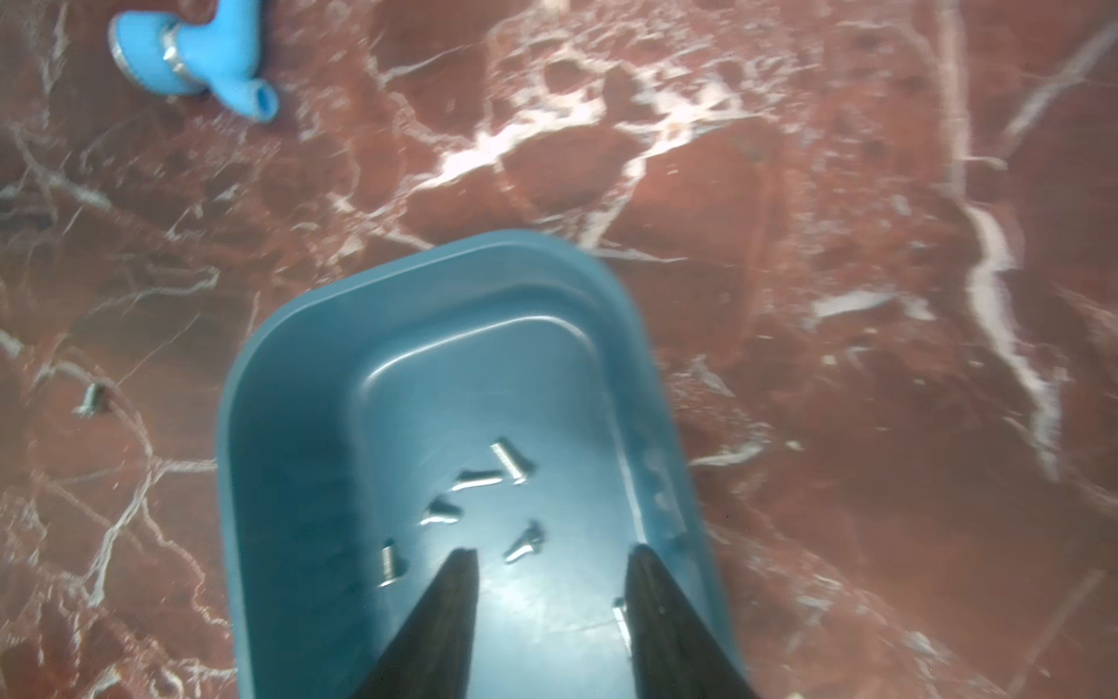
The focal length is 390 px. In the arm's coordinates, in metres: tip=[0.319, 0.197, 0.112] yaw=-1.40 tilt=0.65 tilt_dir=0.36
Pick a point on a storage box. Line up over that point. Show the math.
Storage box: at (290, 483)
Spot straight below the gripper: (579, 496)
Gap right in the image ≈ -0.116 m
Gap up in the image ≈ 0.007 m
Image right, in the arm's axes = (cos(yaw), sin(yaw)) = (cos(-1.40), sin(-1.40)) = (0.170, -0.985)
Image up, in the arm's axes = (-sin(yaw), cos(yaw)) = (0.985, 0.170)
Move = gap right × image right + gap up × image up = -0.116 × (0.170, -0.985) + 0.007 × (0.985, 0.170) = (-0.013, 0.115) m
Target = tip + move = (0.319, 0.197) + (-0.013, 0.115) = (0.306, 0.312) m
Distance to move = √((-0.013)² + 0.115²) = 0.116 m
Lined up already (within 0.02 m)? 0.116 ≥ 0.02, so no
